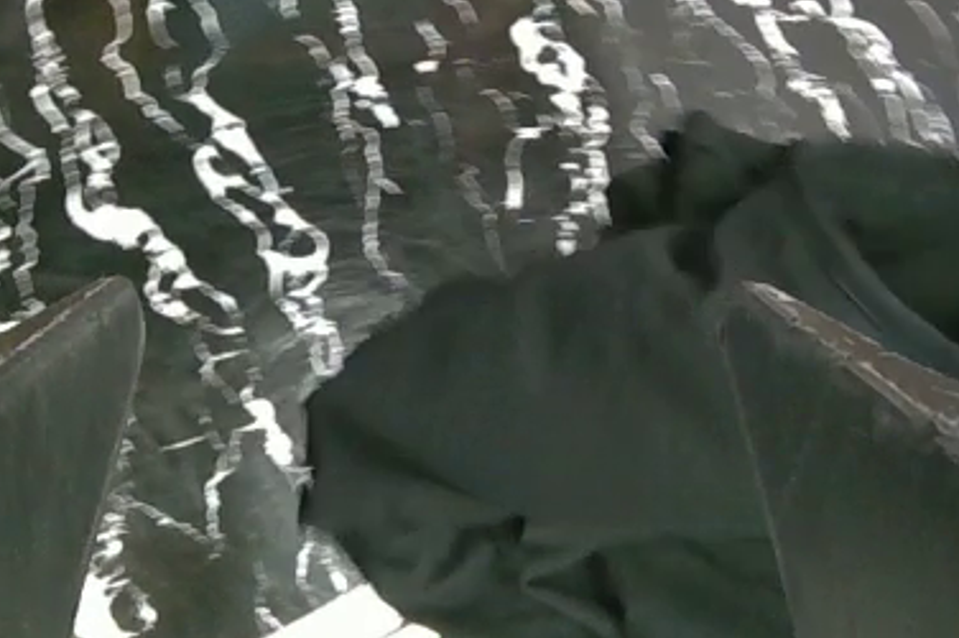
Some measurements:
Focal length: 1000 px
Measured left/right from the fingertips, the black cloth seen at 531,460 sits 3.2 cm right.
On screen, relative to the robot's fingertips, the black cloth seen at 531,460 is lower.
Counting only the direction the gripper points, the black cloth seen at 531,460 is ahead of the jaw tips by 8.3 cm.
